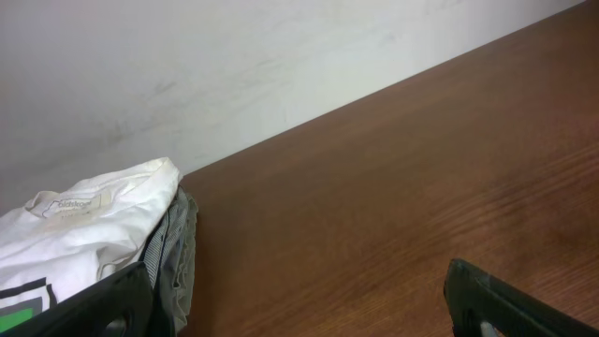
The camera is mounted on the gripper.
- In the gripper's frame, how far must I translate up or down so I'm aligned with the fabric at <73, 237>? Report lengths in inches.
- 3.7 inches down
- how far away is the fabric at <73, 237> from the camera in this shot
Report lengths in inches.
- 10.2 inches
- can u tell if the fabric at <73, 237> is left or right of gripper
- left
